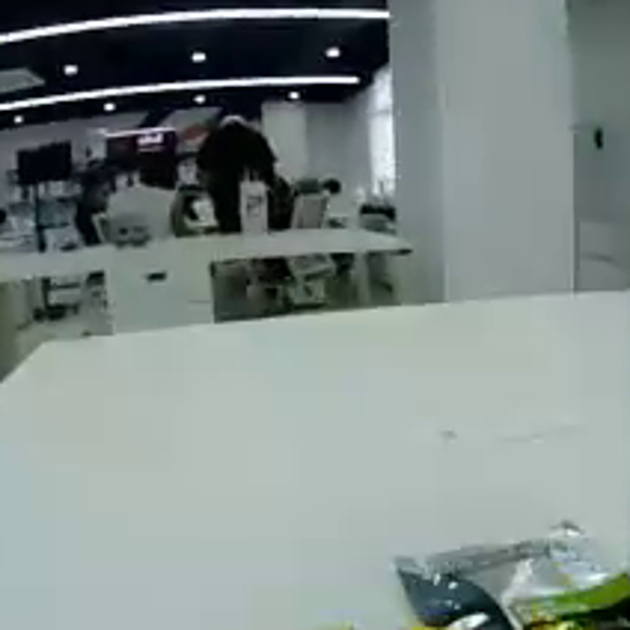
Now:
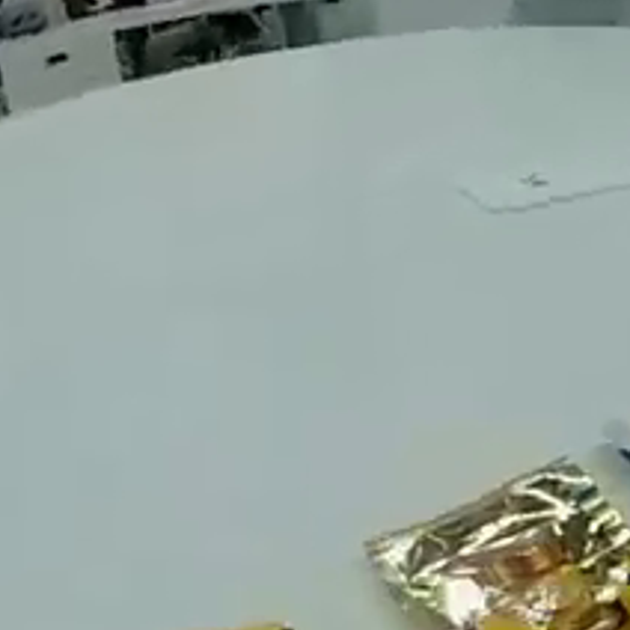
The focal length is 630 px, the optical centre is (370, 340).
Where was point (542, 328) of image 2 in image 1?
[399, 518]
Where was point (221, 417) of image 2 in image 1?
[215, 539]
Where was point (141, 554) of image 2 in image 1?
[161, 584]
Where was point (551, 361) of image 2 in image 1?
[394, 533]
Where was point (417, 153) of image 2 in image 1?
[386, 410]
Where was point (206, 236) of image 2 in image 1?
[235, 451]
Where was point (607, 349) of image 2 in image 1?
[431, 530]
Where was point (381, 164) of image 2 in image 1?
[359, 417]
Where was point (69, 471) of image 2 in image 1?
[134, 550]
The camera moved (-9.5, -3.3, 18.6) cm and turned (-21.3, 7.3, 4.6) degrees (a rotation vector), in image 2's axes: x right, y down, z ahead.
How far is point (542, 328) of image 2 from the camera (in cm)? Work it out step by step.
In image 1: (399, 518)
Lens distortion: small
Corrected for the turn = (399, 518) rotated by (21.3, -7.3, -4.6) degrees = (323, 280)
Shift in x = 323 - 542 = -219 px
Pixels from centre = 323 - 370 = -47 px
Depth = (focal length * move right - pixels from centre * move ahead) / shift = (630 * (-9.5) - (-47) * 18.6) / (-219) = (-5985 - (-874.2)) / (-219) = -5110.8 / (-219) = 23.3 cm
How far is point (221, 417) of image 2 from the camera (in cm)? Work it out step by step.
In image 1: (215, 539)
Lens distortion: too large to triangulate
Depth ~ 20.0 cm
